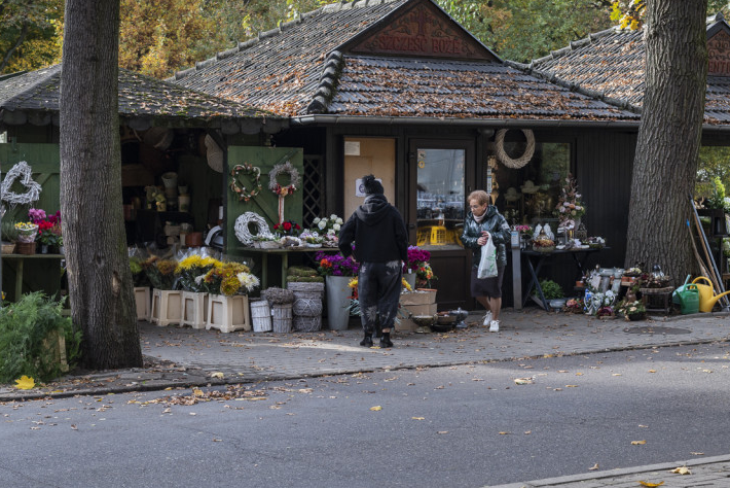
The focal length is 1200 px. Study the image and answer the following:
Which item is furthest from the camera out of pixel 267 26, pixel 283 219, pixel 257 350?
pixel 267 26

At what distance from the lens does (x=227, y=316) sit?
15.9 m

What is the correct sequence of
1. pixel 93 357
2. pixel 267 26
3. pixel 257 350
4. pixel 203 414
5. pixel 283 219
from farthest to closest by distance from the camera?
pixel 267 26, pixel 283 219, pixel 257 350, pixel 93 357, pixel 203 414

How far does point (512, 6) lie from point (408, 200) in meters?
26.8

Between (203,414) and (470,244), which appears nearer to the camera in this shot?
(203,414)

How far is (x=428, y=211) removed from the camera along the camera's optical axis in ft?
60.6

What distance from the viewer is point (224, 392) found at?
11.0m

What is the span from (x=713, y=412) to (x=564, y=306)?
899 cm

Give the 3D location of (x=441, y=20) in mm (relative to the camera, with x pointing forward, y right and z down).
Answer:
(20160, 1288, -3759)

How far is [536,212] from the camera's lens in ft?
64.8

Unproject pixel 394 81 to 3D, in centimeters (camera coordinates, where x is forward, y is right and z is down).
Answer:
(1846, 45, -249)

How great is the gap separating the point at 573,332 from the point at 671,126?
13.8 feet

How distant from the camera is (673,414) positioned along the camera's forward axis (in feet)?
32.2

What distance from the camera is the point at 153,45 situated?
137ft

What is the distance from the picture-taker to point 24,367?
11163mm

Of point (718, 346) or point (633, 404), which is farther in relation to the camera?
point (718, 346)

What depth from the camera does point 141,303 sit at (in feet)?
56.6

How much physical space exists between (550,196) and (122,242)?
9578 millimetres

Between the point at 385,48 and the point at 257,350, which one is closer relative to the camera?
the point at 257,350

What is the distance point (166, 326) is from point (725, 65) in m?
12.3

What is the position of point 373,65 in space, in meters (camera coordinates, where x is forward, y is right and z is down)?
(19.03, 0.14, -2.83)

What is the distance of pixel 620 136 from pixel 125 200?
8.43 meters

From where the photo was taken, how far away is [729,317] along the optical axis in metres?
17.9
